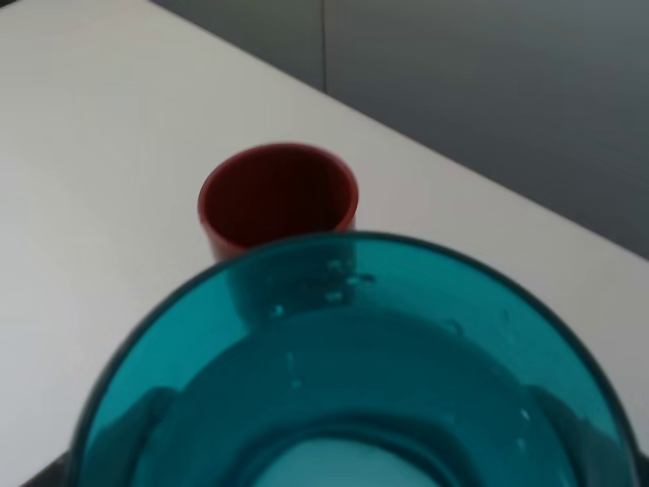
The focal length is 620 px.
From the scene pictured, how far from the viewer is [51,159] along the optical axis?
0.46m

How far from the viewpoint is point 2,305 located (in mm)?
379

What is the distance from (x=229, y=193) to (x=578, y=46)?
302 millimetres

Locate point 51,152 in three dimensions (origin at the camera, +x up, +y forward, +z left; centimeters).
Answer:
(6.9, 46.6, 20.6)

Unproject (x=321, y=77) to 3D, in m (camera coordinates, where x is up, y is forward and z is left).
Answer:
(0.184, 0.681, 0.005)

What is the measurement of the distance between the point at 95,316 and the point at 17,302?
0.05 m

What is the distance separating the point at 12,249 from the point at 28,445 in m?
0.14

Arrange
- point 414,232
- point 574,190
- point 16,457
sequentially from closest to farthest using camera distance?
point 16,457, point 414,232, point 574,190

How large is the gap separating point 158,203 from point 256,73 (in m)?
0.15

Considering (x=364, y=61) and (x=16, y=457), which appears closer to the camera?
(x=16, y=457)

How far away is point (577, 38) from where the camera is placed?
1.540ft

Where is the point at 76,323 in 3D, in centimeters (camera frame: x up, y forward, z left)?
(-4.6, 36.7, 14.8)

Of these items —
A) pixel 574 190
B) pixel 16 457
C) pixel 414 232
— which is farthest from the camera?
pixel 574 190

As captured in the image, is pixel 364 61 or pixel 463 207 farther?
pixel 364 61

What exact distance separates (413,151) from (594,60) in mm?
158

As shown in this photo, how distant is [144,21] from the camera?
57.2 cm

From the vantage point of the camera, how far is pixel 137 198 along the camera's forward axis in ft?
1.42

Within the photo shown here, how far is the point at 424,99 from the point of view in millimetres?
603

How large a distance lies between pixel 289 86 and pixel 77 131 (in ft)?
0.55

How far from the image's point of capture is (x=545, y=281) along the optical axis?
0.37 meters

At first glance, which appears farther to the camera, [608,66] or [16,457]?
[608,66]

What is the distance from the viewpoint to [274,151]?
0.34 metres

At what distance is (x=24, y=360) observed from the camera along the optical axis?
13.84 inches
